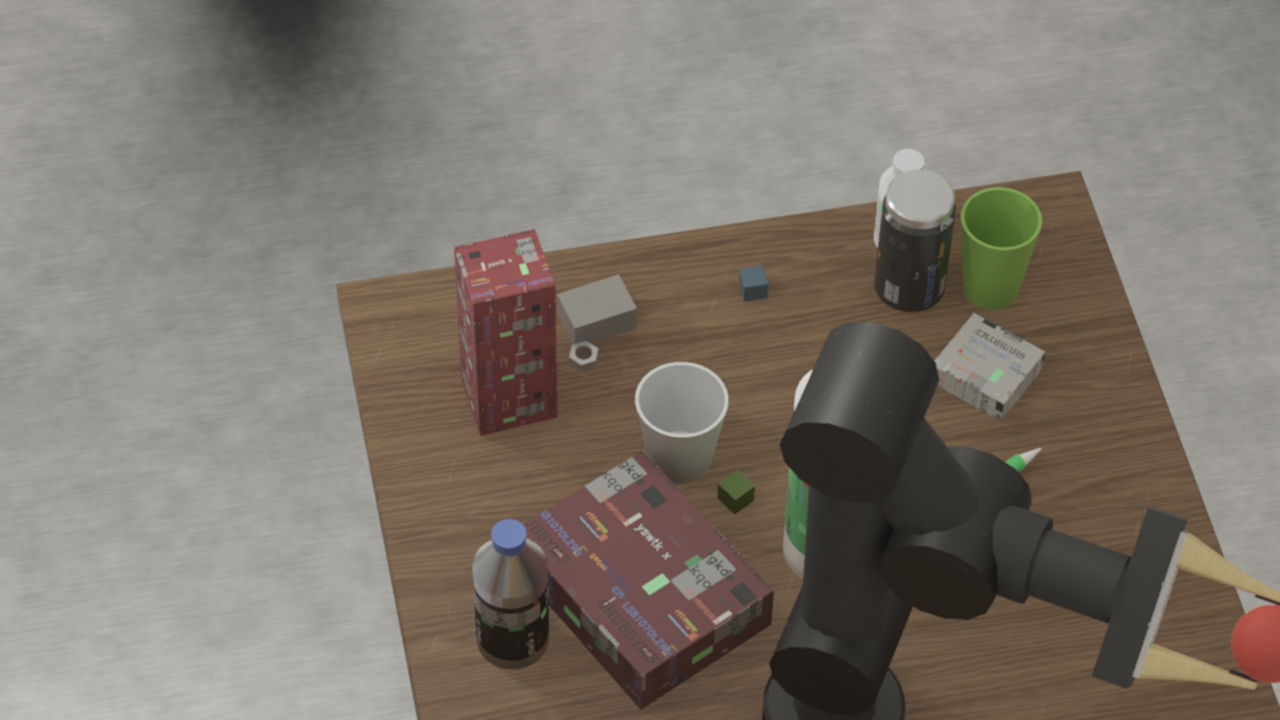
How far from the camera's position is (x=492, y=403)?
3092 millimetres

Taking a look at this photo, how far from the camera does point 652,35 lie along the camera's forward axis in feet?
15.146

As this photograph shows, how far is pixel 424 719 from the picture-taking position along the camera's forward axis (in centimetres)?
294.0

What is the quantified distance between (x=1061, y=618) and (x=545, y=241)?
1.524m

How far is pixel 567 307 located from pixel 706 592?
369mm

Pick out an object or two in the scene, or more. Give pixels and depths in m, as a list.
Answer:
- cup (997, 245): 3.232 m
- box (507, 331): 3.010 m

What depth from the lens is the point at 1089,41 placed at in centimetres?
461.9

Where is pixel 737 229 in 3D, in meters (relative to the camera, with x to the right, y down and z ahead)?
(0.098, -0.131, 3.284)

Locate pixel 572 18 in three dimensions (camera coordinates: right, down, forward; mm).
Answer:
(-95, -483, 4634)

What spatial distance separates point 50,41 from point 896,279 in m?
1.816

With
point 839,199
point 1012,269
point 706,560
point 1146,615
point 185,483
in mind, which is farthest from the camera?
point 839,199

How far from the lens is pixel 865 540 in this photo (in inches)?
104.25

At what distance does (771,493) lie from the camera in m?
3.092

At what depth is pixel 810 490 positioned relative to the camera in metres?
2.638

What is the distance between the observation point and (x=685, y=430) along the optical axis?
123.12 inches

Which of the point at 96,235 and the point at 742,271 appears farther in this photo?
the point at 96,235

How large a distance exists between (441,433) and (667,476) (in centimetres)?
22.2

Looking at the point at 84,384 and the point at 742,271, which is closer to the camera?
the point at 742,271
